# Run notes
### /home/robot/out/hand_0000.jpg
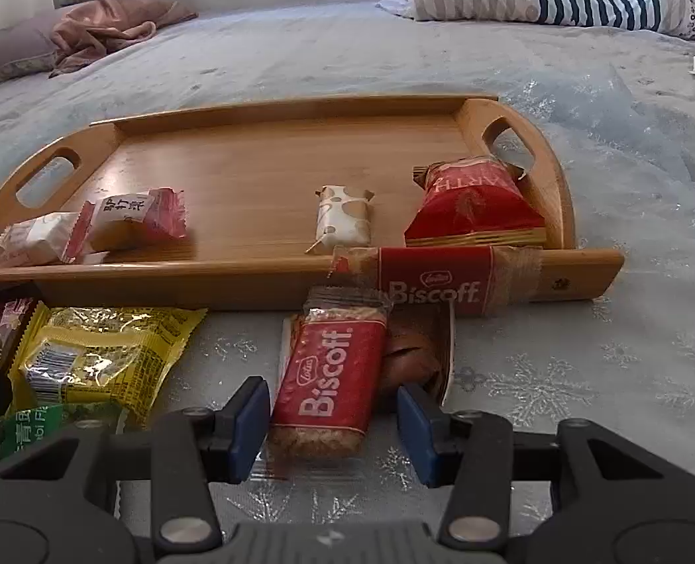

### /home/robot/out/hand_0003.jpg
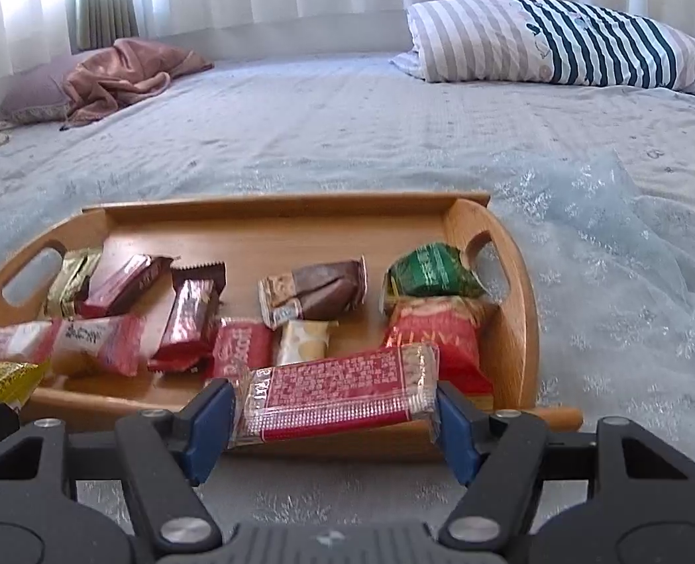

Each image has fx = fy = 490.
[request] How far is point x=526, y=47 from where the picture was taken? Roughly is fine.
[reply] Point x=526, y=47 is at a depth of 102 centimetres.
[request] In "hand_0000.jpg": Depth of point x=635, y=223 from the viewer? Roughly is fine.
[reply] The camera depth at point x=635, y=223 is 26 centimetres.
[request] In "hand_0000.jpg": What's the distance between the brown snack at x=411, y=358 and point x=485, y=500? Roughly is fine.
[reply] The 3D distance between the brown snack at x=411, y=358 and point x=485, y=500 comes to 11 centimetres.
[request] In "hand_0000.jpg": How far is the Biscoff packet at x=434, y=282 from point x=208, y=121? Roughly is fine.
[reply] Measured point to point, the Biscoff packet at x=434, y=282 and point x=208, y=121 are 30 centimetres apart.
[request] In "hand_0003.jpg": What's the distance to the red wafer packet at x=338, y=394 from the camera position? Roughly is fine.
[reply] The red wafer packet at x=338, y=394 sits 14 centimetres from the camera.
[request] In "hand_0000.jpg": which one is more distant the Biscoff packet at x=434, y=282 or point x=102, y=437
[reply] Seen from the camera, of the Biscoff packet at x=434, y=282 and point x=102, y=437 the further one is the Biscoff packet at x=434, y=282.
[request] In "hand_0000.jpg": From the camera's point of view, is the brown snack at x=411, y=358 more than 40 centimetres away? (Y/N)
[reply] N
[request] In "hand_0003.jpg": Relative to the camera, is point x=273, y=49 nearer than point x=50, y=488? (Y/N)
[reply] N
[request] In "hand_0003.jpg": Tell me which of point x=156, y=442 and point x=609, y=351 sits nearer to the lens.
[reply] Between point x=156, y=442 and point x=609, y=351, the one more in the foreground is point x=156, y=442.
